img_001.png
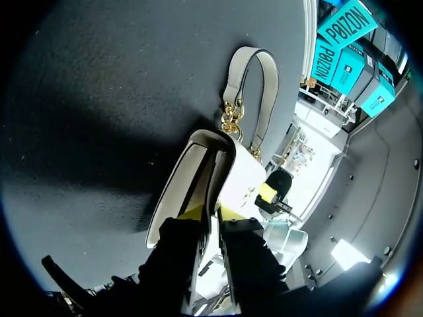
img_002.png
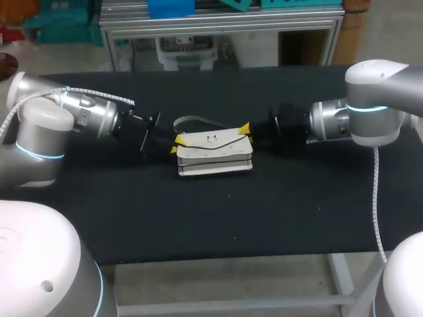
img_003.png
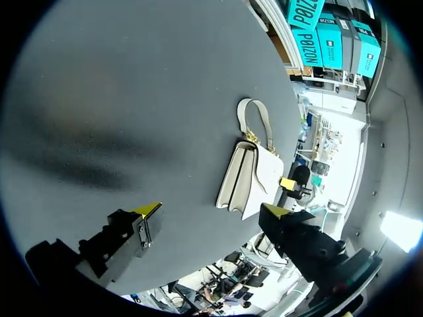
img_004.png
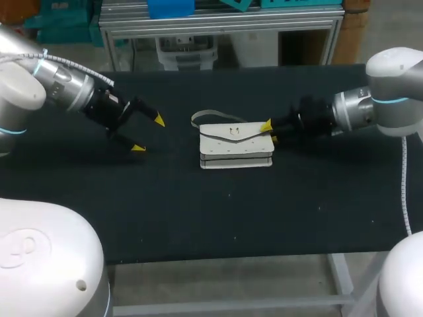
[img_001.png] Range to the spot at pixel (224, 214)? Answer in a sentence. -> By my estimate, the spot at pixel (224, 214) is 9.5 cm from the camera.
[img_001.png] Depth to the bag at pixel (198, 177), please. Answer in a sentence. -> The depth of the bag at pixel (198, 177) is 10.5 cm.
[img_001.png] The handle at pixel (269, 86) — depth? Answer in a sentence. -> Seen from the camera, the handle at pixel (269, 86) lies at a depth of 15.5 cm.
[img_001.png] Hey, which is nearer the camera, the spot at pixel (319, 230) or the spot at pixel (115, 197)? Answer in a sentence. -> Between the spot at pixel (319, 230) and the spot at pixel (115, 197), the one closer to the camera is the spot at pixel (115, 197).
